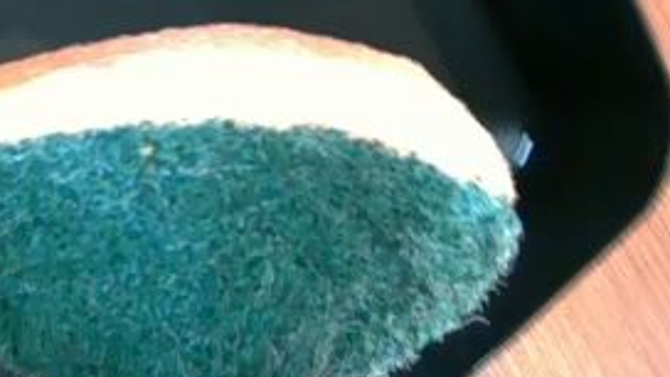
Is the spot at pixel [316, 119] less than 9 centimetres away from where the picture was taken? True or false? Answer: True.
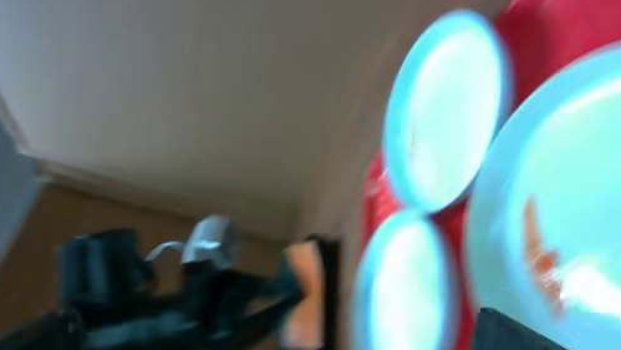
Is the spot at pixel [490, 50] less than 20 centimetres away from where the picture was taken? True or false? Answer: False.
